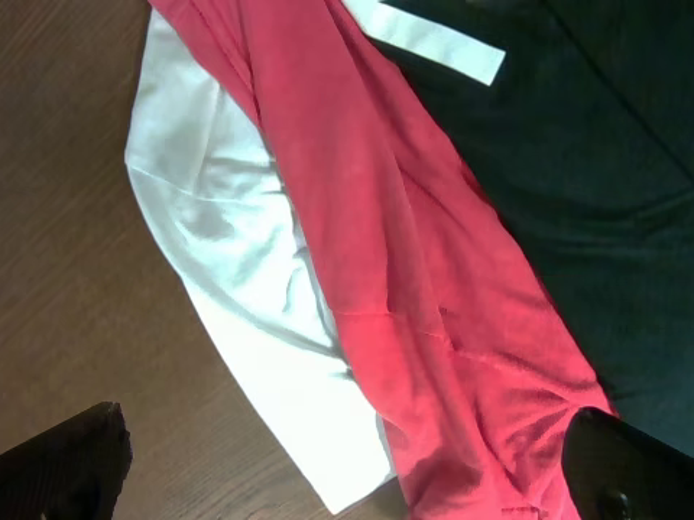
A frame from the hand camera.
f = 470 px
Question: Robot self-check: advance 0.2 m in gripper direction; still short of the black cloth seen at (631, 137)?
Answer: No

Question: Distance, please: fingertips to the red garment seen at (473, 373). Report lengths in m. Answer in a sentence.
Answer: The Euclidean distance from the gripper fingertips to the red garment is 0.15 m.

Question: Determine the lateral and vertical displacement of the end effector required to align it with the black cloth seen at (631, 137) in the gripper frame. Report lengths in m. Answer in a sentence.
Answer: To face the black cloth seen at (631, 137) head-on, the hand should translate 0.12 m right and 0.04 m up.

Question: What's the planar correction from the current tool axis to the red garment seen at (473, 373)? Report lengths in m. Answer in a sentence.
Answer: Aligning the claw with the red garment seen at (473, 373) in the tool frame takes 0.06 m right and 0.07 m down.

